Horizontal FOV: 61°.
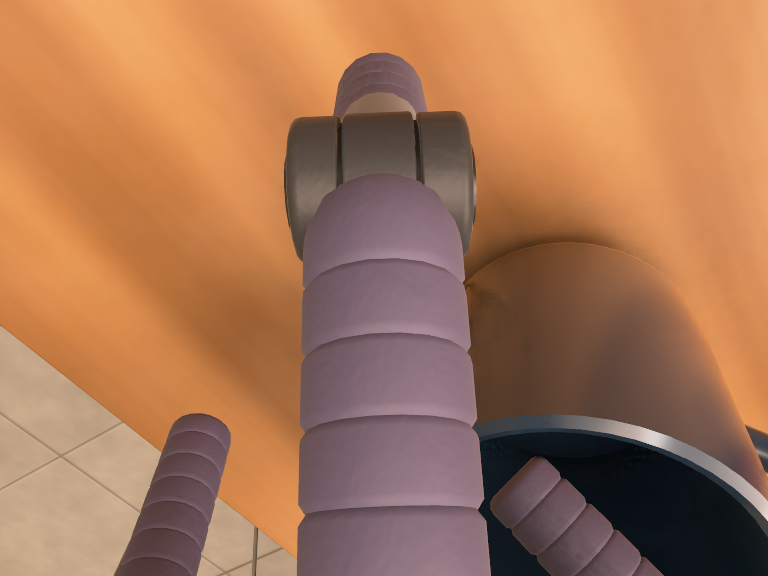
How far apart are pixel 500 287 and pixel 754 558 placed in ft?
0.29

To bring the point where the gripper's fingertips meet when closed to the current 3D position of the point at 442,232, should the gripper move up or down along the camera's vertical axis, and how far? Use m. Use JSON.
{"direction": "up", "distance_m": 0.017}

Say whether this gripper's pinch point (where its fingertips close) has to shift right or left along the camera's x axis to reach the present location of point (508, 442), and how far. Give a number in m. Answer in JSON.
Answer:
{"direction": "right", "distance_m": 0.044}

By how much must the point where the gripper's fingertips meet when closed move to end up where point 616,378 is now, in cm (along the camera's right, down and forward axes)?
(4.5, 0.6, -0.1)

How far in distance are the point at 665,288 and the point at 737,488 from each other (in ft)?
0.26

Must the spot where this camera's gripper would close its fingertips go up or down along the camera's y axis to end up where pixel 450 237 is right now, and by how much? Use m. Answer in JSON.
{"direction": "up", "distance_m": 0.017}

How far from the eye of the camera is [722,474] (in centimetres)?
11.6

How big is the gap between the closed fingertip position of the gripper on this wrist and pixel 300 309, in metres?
0.09

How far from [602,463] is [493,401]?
0.376 ft

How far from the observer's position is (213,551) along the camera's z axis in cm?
178.9

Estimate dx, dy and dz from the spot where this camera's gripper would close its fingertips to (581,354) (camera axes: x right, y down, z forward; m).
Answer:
(0.041, 0.002, 0.007)

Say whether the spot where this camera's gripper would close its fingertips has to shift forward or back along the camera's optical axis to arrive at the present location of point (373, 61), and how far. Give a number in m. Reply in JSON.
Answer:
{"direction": "back", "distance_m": 0.036}

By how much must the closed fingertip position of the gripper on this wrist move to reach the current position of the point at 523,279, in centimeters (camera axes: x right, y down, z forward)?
(3.8, -1.5, 4.9)

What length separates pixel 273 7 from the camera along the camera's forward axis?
6.51 inches

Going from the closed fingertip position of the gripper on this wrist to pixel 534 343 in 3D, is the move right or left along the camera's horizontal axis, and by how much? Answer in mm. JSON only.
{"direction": "right", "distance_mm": 32}

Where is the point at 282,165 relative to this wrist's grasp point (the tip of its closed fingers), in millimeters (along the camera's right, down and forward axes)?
(-31, -48, 58)

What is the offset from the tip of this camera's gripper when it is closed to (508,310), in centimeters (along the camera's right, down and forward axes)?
(3.1, -0.7, 3.4)

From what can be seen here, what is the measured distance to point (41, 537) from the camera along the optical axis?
1725 mm

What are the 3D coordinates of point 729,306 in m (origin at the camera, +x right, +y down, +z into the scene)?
(0.121, 0.006, 0.226)

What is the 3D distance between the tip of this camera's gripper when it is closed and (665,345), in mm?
66
